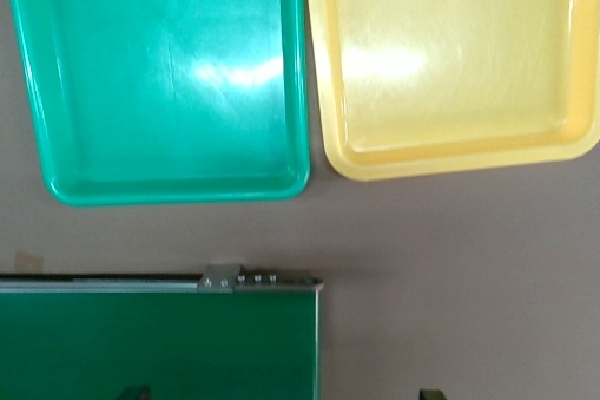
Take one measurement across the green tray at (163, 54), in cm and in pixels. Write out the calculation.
Real size ≈ 25.1 cm
Opposite edges: (27, 78), (305, 69)
Size in the image = √((305 - 27)² + (78 - 69)²) = 278 px
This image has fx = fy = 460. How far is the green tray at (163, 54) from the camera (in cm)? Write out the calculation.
Depth = focal length · real size / size in the image = 460 · 25.1 / 278 = 41.5 cm
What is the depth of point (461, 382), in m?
0.52
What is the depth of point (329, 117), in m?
0.41
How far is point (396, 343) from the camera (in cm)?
50.8
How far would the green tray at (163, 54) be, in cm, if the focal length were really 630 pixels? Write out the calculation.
Depth = focal length · real size / size in the image = 630 · 25.1 / 278 = 56.9 cm
